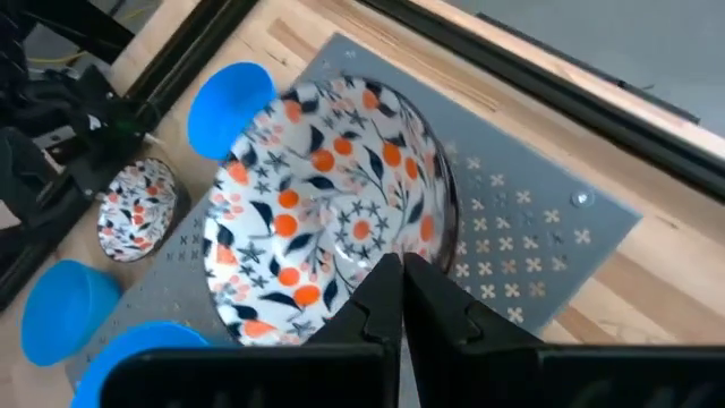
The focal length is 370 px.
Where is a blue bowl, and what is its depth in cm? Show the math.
Pixel: (238, 91)
Opposite edges: (192, 146), (260, 66)
Size in pixels = √((260 - 192)² + (146 - 66)²) = 105 px
Real size ≈ 11.9 cm
Depth = focal length · real size / size in pixels = 370 · 11.9 / 105 = 41.9 cm
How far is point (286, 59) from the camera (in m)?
0.462
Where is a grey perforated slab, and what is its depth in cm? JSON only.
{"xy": [539, 237], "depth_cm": 17.7}
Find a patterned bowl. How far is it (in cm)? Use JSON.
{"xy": [333, 194], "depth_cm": 19.7}
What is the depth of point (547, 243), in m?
0.175
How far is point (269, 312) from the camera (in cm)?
16.6
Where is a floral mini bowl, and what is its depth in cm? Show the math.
Pixel: (144, 205)
Opposite edges: (105, 252), (169, 170)
Size in pixels = √((169 - 105)² + (252 - 170)²) = 104 px
Real size ≈ 11.6 cm
Depth = focal length · real size / size in pixels = 370 · 11.6 / 104 = 41.3 cm
